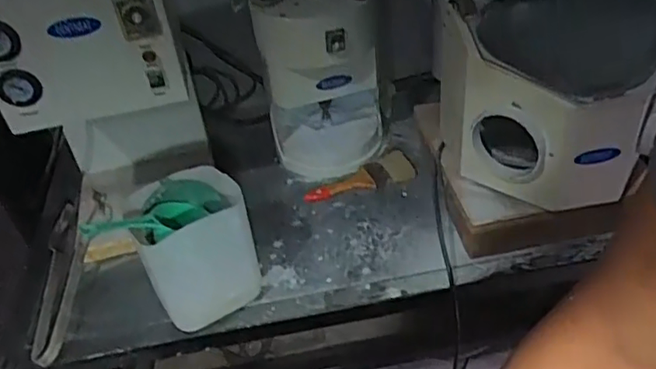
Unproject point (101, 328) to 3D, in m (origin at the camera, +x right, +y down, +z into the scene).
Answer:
(-0.332, 0.210, 0.876)

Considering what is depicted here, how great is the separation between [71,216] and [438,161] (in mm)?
635

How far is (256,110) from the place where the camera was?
3.979 ft

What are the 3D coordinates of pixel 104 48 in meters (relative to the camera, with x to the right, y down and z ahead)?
(-0.284, -0.173, 0.761)

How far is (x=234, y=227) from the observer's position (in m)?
0.80

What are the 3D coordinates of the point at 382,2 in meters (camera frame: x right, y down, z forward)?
(0.096, -0.316, 1.042)

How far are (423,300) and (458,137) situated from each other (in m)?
0.26

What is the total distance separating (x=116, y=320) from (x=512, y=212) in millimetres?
602

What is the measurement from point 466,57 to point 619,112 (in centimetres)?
20.7

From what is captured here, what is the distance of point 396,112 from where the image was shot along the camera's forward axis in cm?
115.6

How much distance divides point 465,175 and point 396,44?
1.152 ft

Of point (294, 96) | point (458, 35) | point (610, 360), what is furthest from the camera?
point (294, 96)

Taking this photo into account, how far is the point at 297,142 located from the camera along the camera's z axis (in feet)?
3.59

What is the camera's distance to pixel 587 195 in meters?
0.84

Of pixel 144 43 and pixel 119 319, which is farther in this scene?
pixel 119 319

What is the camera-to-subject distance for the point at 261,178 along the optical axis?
1070 mm

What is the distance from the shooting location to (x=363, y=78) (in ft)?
3.34

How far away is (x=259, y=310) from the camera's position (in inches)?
33.93

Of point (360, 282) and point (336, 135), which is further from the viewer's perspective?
point (336, 135)

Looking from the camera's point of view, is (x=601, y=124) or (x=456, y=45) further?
(x=456, y=45)

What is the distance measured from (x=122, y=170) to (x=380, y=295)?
516 millimetres

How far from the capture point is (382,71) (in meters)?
1.20

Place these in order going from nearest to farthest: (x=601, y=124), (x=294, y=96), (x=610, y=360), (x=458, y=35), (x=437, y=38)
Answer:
(x=610, y=360)
(x=601, y=124)
(x=458, y=35)
(x=294, y=96)
(x=437, y=38)
